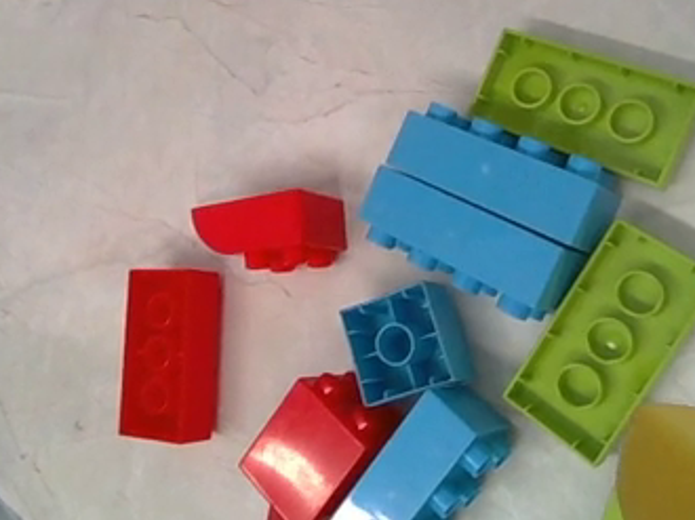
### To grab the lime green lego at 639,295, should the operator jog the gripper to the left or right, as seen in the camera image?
right

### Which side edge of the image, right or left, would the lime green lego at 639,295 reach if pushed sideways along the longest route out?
left

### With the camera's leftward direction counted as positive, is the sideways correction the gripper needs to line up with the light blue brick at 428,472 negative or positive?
negative

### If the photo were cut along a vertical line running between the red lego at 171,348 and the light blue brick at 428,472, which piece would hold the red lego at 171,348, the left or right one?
left

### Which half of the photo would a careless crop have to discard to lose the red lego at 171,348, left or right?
left

